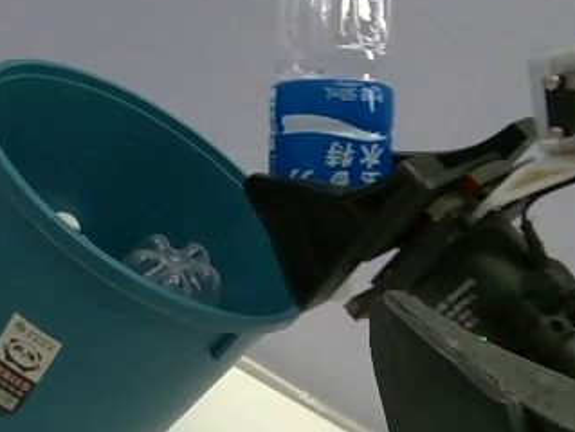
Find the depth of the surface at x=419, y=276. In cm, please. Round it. Close to 31 cm.
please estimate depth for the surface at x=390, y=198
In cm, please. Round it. Somewhere near 30 cm.
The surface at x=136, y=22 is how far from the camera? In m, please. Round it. 0.71 m from the camera.
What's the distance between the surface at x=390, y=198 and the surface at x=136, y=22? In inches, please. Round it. Just about 20 in.
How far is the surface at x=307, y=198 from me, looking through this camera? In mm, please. 337 mm, roughly.
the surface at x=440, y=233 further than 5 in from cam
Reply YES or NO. YES.
